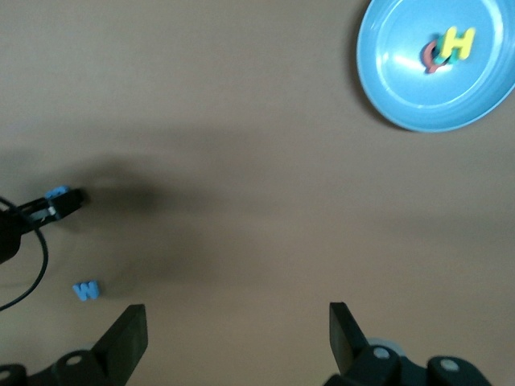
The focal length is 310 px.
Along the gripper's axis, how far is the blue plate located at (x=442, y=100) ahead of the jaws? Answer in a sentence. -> Counting only the direction the gripper points, the blue plate located at (x=442, y=100) is ahead of the jaw tips by 241 millimetres.
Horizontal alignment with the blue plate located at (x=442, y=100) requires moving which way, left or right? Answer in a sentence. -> Relative to the gripper, the blue plate located at (x=442, y=100) is on the right.
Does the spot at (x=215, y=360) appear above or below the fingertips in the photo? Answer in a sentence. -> The spot at (x=215, y=360) appears below the fingertips in the photo.
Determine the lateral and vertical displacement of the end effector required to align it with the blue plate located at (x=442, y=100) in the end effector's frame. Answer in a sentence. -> Move the gripper 244 millimetres to the right and 150 millimetres up.
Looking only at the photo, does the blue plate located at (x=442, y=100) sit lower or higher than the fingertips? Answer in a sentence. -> In the photo, the blue plate located at (x=442, y=100) appears higher than the fingertips.
